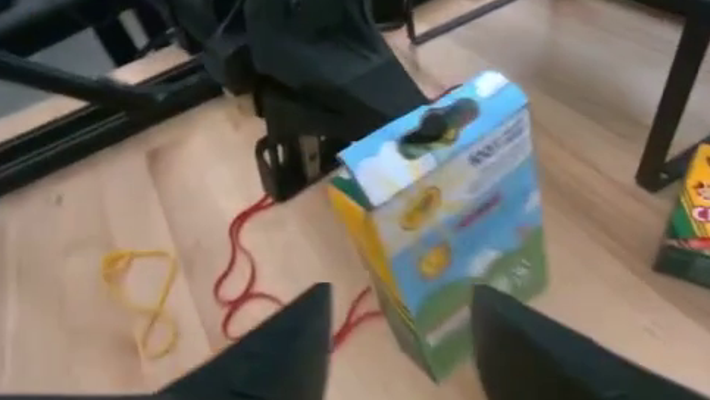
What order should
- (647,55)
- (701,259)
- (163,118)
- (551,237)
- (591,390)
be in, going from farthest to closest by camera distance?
(163,118)
(647,55)
(551,237)
(701,259)
(591,390)

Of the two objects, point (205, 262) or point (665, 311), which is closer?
point (665, 311)

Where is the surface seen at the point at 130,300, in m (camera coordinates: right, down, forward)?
(-0.169, 0.076, 0.357)

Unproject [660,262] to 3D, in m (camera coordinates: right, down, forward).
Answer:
(0.183, 0.037, 0.278)

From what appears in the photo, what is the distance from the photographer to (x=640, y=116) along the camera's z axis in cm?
38.2

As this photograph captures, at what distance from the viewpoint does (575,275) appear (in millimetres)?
295

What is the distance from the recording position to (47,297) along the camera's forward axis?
377 millimetres

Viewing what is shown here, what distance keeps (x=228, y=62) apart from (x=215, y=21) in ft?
0.06

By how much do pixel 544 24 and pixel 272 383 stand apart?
0.54 meters

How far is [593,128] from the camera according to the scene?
1.260 ft

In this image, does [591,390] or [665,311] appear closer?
[591,390]

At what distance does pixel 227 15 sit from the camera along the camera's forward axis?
0.20m

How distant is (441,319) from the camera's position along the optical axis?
19.0 centimetres

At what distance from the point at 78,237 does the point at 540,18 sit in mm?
510

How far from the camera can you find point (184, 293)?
0.35 m

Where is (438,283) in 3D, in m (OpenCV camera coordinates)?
(0.032, 0.032, 0.180)

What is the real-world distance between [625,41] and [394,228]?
42.6 cm

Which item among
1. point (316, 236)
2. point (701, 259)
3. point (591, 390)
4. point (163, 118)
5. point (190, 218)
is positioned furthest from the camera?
point (163, 118)

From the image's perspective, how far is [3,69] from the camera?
1.435ft

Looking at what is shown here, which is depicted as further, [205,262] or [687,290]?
[205,262]

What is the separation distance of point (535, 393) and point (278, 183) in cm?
19.8

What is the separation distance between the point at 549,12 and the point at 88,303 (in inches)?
20.91

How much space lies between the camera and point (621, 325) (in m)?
0.27
